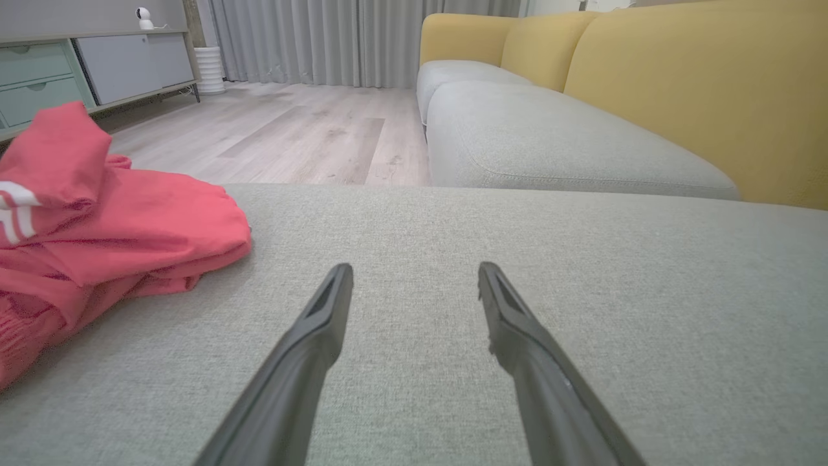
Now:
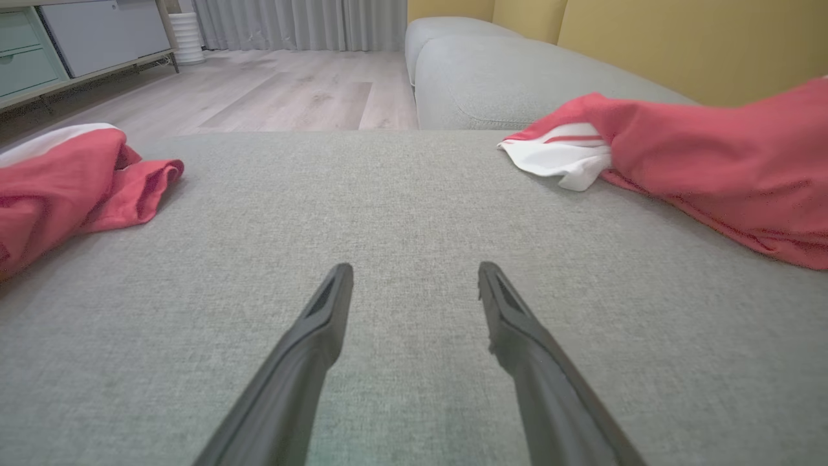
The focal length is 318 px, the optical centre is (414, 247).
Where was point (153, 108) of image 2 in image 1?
[174, 136]
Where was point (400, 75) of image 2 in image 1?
[412, 112]
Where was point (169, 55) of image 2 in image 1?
[192, 86]
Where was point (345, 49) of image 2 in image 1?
[359, 85]
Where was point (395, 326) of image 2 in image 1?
[433, 416]
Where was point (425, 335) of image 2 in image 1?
[462, 427]
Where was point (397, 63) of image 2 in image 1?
[409, 100]
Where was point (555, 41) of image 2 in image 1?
[561, 89]
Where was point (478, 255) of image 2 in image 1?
hidden
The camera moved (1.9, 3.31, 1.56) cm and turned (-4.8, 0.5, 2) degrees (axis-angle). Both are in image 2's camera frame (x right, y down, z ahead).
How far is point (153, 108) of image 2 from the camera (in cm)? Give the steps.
In image 1: (174, 136)
Lens distortion: too large to triangulate
Depth ~ 159.4 cm
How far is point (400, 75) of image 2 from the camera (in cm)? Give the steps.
In image 1: (412, 112)
Lens distortion: small
With the camera's turn undone = (412, 112) rotated by (4.8, -0.5, -2) degrees = (404, 80)
Disparity in y = 80 - 75 = 5 px, too small to triangulate
Depth ~ 227.0 cm
